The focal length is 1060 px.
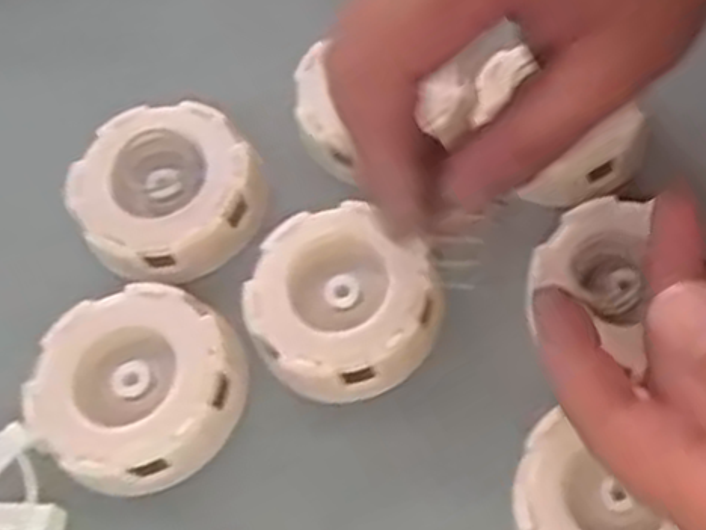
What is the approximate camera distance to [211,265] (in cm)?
38.6

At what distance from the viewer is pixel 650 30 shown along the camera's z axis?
10.69 inches

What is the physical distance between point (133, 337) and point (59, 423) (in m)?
0.033

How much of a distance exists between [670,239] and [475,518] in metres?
0.105

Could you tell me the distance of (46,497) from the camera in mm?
356

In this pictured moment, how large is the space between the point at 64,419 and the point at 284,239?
0.274 feet

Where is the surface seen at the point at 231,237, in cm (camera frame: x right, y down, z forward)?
(-4.0, -1.0, 38.4)

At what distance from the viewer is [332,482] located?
0.347 m

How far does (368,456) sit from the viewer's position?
348mm

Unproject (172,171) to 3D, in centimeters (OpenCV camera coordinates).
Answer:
(-6.1, -3.4, 39.1)

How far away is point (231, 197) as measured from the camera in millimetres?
377

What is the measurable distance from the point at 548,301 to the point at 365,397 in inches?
3.27

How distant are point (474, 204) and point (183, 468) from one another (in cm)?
13.6

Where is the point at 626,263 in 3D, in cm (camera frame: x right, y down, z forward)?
(9.0, 0.0, 34.2)

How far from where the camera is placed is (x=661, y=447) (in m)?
0.252

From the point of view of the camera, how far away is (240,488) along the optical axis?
1.158 ft

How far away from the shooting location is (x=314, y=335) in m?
0.349
